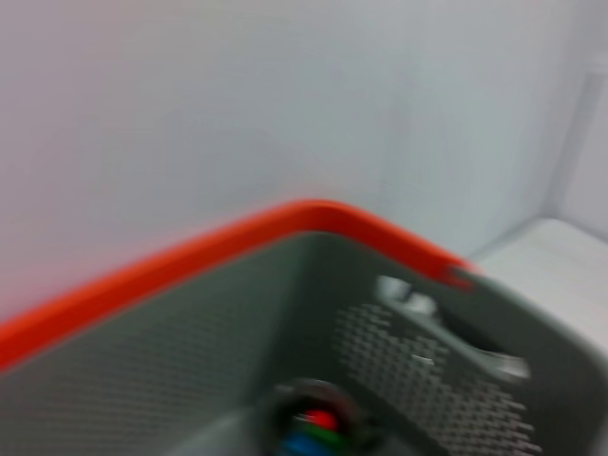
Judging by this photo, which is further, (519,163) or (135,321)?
(519,163)

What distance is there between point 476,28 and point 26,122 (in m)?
0.384

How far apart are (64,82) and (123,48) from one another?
0.035 m

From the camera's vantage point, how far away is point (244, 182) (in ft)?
1.322

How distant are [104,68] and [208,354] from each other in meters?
0.231

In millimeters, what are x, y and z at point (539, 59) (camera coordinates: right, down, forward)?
(253, -181, 614)

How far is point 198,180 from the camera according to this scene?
0.374 metres

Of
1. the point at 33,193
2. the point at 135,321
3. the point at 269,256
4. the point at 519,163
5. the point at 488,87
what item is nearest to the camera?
the point at 33,193

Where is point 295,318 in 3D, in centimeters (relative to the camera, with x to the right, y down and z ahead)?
(-0.2, 7.5, 49.6)

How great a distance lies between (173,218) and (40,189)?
0.290 feet

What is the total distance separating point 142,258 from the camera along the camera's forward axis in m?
0.372

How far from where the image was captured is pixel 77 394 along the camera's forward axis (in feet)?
1.205

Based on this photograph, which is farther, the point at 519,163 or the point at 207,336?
the point at 519,163

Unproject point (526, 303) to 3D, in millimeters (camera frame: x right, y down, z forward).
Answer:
(146, 46, 372)

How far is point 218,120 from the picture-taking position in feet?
1.190

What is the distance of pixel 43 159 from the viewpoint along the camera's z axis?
0.984 ft

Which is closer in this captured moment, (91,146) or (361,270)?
(91,146)

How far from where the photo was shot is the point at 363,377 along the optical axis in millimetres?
502

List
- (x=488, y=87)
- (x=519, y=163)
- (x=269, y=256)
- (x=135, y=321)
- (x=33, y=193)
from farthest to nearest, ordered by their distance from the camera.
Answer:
(x=519, y=163)
(x=488, y=87)
(x=269, y=256)
(x=135, y=321)
(x=33, y=193)

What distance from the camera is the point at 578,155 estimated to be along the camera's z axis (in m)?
0.774

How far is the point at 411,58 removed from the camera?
46.6cm

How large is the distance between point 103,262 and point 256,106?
13.8 centimetres

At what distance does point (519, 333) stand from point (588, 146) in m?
0.485
